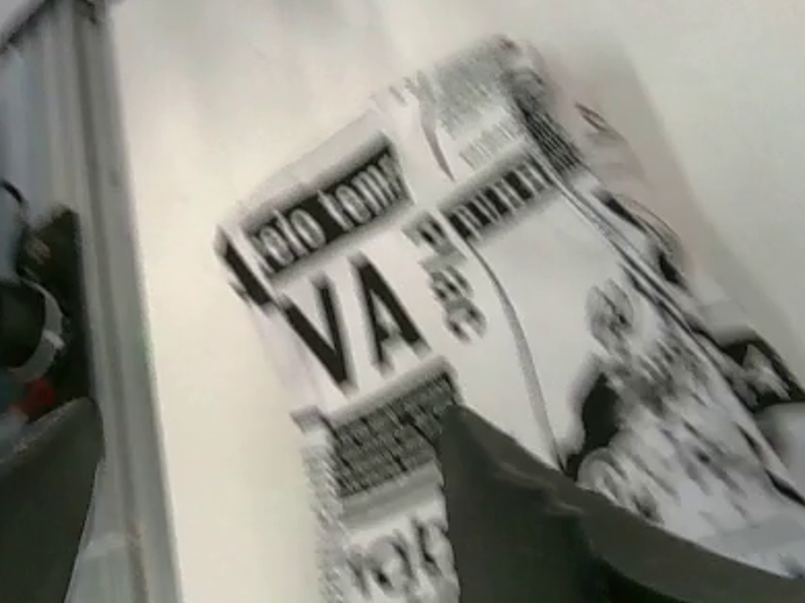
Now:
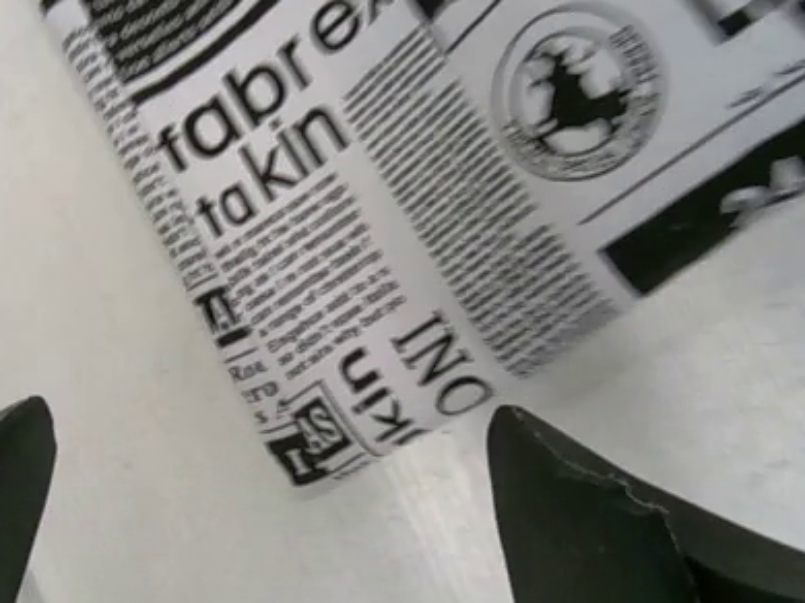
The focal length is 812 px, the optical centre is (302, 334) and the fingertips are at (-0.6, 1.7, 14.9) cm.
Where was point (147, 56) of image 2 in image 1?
[359, 479]
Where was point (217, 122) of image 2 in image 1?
[394, 554]
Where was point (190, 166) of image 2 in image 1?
[364, 584]
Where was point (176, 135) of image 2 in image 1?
[361, 554]
